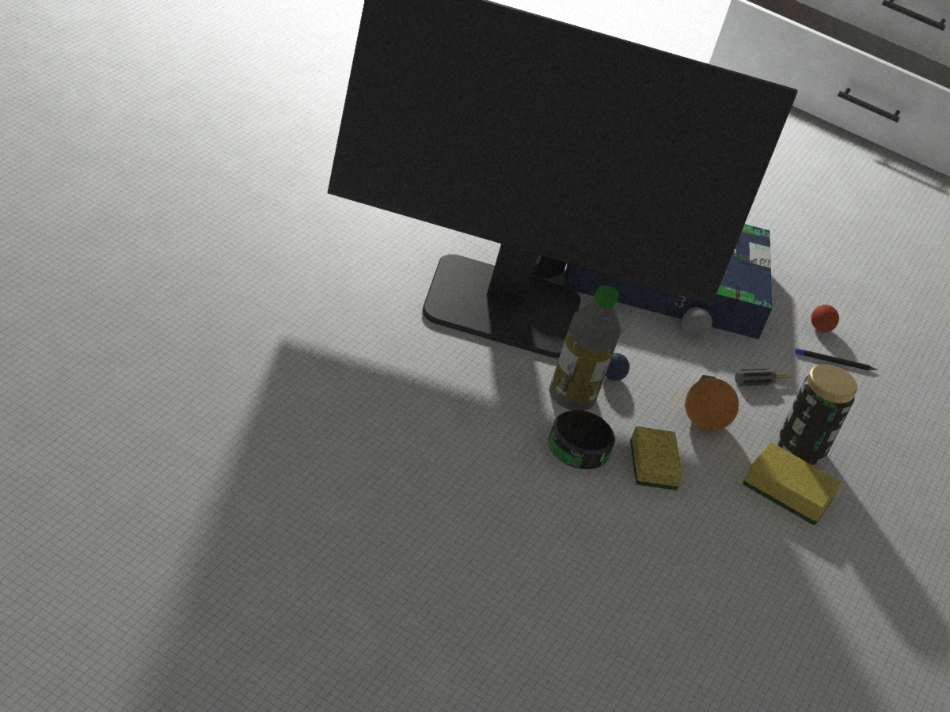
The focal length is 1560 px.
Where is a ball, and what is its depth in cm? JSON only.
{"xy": [825, 318], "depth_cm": 238.7}
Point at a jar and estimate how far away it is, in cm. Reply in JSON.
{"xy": [818, 413], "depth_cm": 209.6}
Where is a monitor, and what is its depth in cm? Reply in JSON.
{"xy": [550, 157], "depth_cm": 211.4}
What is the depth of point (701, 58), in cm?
304.6
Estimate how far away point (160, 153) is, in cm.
239.4
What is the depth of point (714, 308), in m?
2.339
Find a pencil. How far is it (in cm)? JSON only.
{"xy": [834, 359], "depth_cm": 235.6}
